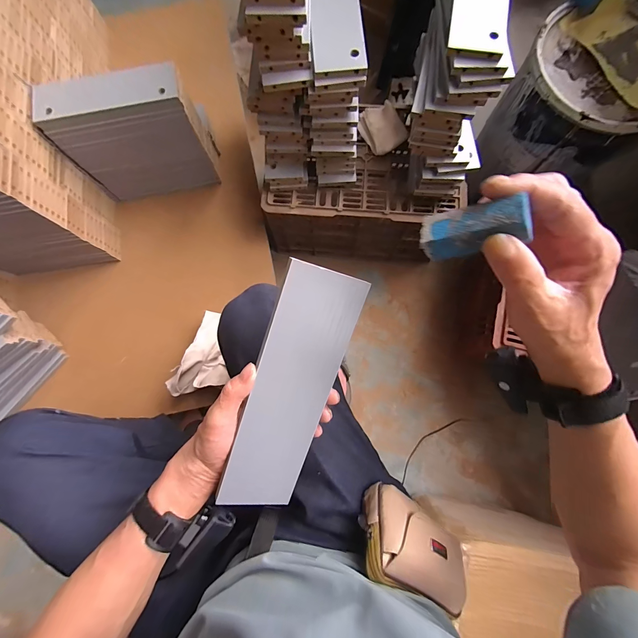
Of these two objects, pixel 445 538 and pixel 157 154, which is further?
pixel 157 154

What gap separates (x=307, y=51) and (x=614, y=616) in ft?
2.30

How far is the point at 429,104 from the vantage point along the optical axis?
0.50 meters

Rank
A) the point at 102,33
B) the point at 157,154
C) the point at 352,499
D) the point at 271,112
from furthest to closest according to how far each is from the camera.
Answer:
the point at 102,33 → the point at 157,154 → the point at 271,112 → the point at 352,499

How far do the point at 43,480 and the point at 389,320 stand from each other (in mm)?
760

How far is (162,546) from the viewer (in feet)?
1.00

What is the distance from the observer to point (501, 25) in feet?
1.44

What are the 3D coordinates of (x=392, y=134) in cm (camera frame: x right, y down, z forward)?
(16.2, -40.8, 66.9)

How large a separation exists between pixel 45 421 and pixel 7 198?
38.1 centimetres

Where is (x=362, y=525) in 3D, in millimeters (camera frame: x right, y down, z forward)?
(51, 241, 354)

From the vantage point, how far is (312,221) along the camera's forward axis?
2.417 feet

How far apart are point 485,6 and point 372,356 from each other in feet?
2.32

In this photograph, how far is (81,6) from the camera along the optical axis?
76.3 centimetres

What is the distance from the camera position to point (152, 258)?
74.4 centimetres

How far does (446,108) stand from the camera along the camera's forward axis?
1.619ft

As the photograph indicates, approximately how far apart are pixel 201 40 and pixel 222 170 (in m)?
0.73

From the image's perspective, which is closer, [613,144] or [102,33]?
[613,144]

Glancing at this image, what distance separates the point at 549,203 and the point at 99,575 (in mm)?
482

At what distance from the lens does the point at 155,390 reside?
2.277ft

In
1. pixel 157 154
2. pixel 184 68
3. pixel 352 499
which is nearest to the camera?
pixel 352 499

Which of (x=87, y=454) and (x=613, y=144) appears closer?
(x=87, y=454)

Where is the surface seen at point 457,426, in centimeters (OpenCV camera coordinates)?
(36.3, 28.4, 79.8)

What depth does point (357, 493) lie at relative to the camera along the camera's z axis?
386 millimetres
